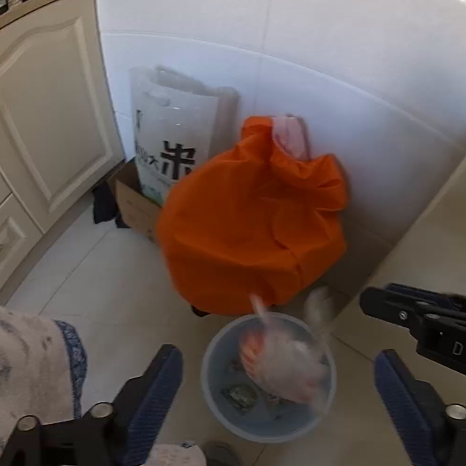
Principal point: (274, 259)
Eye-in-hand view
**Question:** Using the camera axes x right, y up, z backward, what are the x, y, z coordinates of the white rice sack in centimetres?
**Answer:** [-23.2, 28.8, -57.2]

